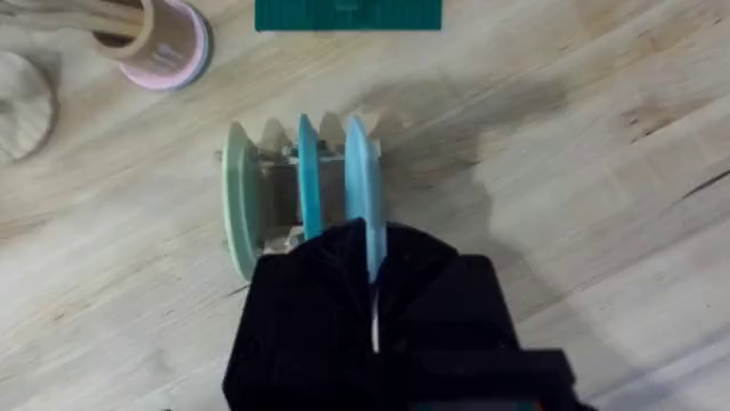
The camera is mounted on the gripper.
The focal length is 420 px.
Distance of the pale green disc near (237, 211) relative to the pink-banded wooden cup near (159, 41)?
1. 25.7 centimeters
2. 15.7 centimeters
2.
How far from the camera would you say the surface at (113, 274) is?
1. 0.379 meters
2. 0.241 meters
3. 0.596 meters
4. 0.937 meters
1.
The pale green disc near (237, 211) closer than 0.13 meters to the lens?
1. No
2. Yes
1.
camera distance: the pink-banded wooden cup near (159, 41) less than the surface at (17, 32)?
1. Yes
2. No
1.
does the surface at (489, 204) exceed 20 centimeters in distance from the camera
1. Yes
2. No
1.
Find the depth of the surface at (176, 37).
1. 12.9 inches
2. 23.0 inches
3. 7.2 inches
1.
